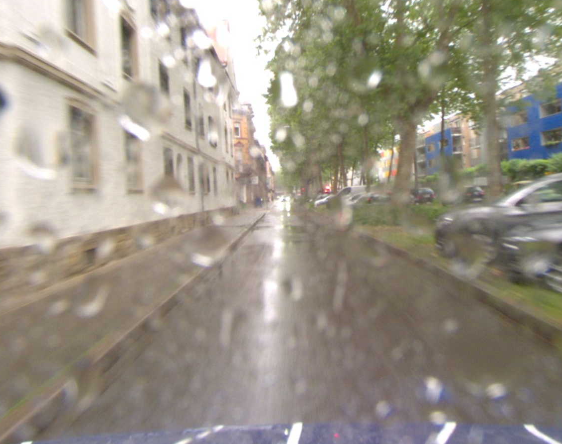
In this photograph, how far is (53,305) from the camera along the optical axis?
23.0 ft

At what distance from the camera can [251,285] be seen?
8.59m

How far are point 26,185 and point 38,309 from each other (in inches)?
76.5

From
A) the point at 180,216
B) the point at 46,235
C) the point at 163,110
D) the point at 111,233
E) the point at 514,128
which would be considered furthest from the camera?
the point at 514,128

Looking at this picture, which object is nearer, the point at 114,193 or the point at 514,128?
the point at 114,193

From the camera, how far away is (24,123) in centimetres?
723

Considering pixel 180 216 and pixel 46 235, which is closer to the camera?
pixel 46 235

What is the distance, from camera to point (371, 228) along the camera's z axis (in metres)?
17.1

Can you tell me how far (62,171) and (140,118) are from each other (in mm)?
4854

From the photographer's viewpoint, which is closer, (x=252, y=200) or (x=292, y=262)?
(x=292, y=262)

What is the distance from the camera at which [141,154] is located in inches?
513

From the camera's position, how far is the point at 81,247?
29.2 feet

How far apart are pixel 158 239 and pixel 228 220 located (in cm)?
1498

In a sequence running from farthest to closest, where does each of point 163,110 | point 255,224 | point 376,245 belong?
point 255,224, point 163,110, point 376,245

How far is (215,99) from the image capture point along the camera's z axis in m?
29.0

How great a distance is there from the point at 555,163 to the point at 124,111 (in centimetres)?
3687

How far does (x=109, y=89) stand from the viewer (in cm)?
1070

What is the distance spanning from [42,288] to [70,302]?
59cm

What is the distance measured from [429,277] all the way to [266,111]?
53071 millimetres

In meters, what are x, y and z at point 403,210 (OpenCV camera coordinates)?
(5.11, -0.50, 18.65)

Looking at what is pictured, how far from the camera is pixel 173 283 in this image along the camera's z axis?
27.8ft

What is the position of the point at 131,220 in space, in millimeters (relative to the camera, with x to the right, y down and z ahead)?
(-3900, -73, 11982)

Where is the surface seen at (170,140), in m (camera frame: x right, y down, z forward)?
(-4.05, -2.98, 16.62)
